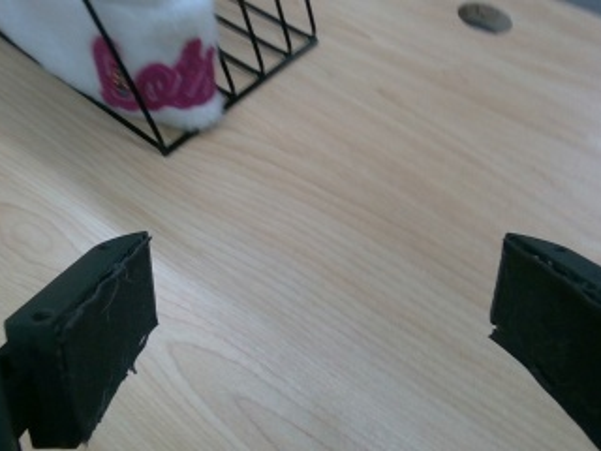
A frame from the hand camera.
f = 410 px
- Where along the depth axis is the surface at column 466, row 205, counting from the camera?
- 25.1 cm
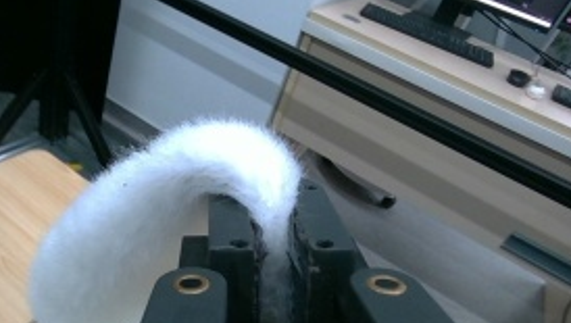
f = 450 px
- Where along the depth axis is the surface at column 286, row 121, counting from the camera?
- 155.7 cm
